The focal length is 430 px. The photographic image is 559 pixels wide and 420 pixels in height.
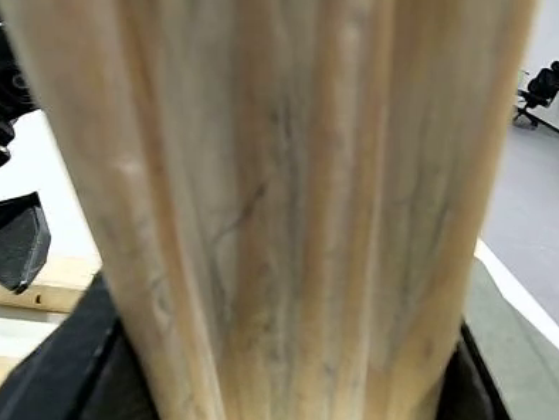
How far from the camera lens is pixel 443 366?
0.199 ft

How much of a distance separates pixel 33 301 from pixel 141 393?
253mm

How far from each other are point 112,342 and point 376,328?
3.6 cm

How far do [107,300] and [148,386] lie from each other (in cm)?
1.5

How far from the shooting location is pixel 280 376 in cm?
6.1

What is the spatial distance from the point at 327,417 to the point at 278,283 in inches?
0.99

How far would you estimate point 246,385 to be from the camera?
63 millimetres

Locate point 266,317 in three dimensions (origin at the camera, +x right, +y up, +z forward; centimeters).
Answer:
(-0.2, -1.4, 5.7)

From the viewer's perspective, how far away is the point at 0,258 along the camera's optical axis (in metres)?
0.235

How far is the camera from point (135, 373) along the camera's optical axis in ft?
0.208

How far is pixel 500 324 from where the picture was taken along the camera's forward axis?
0.061 meters

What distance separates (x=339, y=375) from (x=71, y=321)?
0.129ft

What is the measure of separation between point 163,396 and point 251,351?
0.70 inches

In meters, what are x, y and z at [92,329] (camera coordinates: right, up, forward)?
(-0.026, -0.017, 0.061)

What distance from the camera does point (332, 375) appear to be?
0.061m

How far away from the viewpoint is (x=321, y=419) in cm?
6.5

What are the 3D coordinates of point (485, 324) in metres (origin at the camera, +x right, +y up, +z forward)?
(0.030, -0.016, 0.061)

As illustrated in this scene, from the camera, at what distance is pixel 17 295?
272mm
